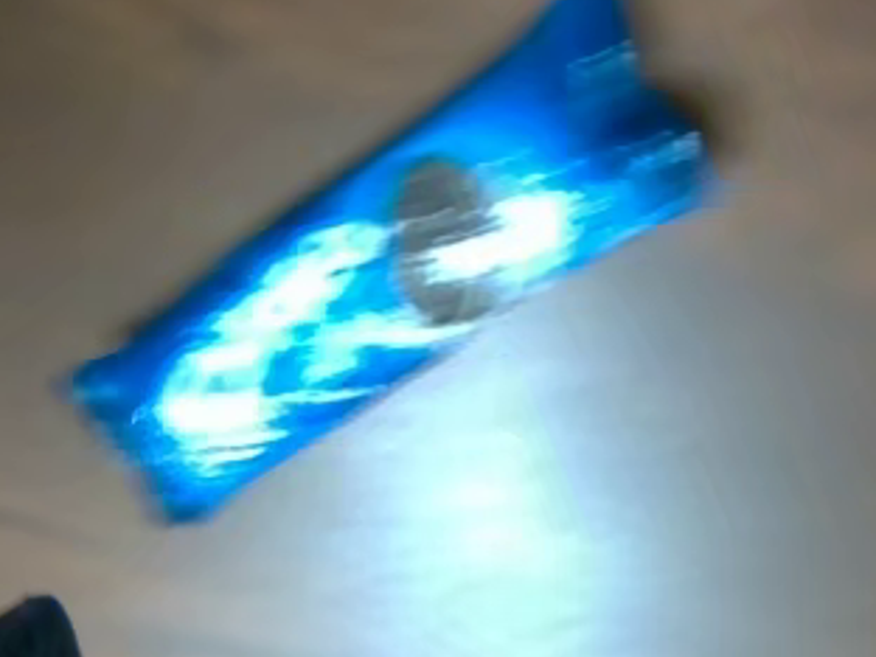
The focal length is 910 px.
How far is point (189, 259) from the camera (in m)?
0.29
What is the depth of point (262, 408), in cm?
27.2
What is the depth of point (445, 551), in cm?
29.2
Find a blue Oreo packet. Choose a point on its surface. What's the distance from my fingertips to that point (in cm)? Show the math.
Where the fingertips would meet: pixel (512, 656), depth ≈ 9.5 cm
Blue Oreo packet: pixel (551, 161), depth ≈ 22.5 cm
Ahead = object depth - fingertip depth = 22.5 - 9.5 = 13.0 cm
Right of the fingertips ≈ 0.9 cm
Down from the fingertips ≈ -7.4 cm
Distance = √(ahead² + right² + down²) = √(13.0² + 0.9² + (-7.4)²) = 15.0 cm
